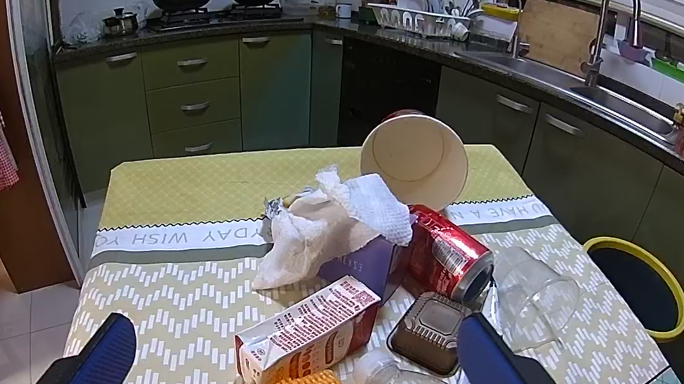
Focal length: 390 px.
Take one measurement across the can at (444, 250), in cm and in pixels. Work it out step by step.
Actual size ≈ 6.1 cm
Opposite edges: (422, 284), (460, 228)
Size in the image = sqrt((460 - 422)^2 + (284 - 228)^2) = 68 px
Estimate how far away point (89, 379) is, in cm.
7.9
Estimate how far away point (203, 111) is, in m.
1.816
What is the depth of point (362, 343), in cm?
29.2
